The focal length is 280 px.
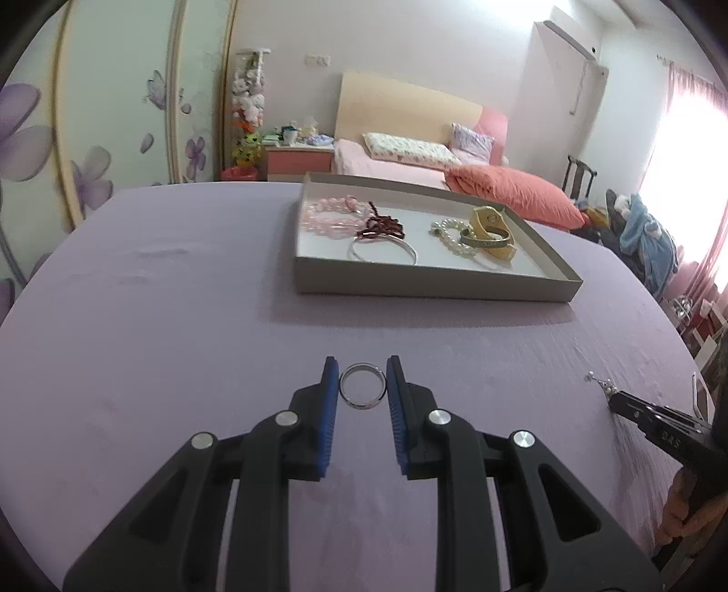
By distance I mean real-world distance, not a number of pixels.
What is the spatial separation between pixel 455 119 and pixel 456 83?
0.342 m

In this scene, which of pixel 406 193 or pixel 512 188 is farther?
pixel 512 188

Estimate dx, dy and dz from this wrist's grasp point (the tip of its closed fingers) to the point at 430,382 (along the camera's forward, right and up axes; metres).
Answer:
(0.047, 0.045, -0.022)

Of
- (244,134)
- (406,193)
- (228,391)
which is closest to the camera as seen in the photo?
(228,391)

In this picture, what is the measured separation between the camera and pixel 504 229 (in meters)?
0.335

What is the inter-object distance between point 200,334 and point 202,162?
71.65 inches

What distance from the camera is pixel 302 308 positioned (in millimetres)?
207

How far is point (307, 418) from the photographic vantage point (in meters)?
0.075

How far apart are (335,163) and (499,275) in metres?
1.688

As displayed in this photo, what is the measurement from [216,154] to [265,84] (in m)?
0.637

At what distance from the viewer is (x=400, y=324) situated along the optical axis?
21.2 cm

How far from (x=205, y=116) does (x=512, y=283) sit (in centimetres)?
194.3

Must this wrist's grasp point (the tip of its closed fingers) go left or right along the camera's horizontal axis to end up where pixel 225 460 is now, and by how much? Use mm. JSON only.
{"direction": "left", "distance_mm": 36}

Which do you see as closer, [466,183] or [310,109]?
[466,183]

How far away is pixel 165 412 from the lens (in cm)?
12.5

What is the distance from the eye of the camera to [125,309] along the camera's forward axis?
16.9 cm

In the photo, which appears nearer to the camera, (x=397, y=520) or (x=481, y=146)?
(x=397, y=520)

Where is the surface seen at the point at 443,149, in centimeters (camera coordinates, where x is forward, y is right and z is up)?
(184.5, 60.7, 111.4)

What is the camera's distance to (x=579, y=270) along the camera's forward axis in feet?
1.211

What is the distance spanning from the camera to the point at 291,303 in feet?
0.688

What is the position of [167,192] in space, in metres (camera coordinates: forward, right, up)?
(0.333, -0.303, 0.162)

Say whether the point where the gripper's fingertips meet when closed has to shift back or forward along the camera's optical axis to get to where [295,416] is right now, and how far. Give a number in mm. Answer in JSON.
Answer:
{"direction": "back", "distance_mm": 58}

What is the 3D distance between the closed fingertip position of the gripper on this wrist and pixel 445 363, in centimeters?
8.5

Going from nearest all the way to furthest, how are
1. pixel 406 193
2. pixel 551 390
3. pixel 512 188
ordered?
pixel 551 390 < pixel 406 193 < pixel 512 188

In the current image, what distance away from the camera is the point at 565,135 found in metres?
2.006

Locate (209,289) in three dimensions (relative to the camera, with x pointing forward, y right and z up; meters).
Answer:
(0.204, -0.126, 0.006)

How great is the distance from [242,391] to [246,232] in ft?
0.601
